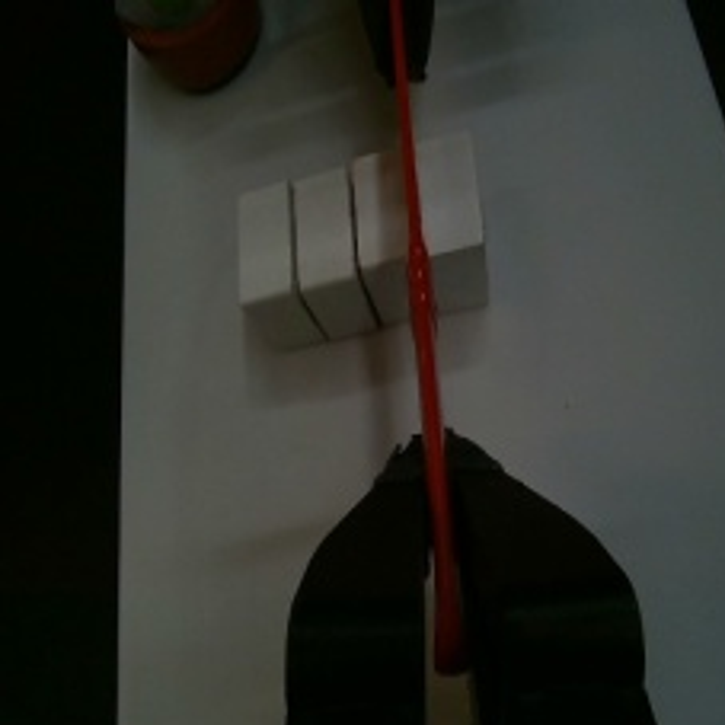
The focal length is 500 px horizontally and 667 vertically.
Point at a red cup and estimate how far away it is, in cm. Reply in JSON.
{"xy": [199, 55], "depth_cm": 25.0}
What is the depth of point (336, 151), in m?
0.25
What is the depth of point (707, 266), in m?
0.21
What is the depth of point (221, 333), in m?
0.23
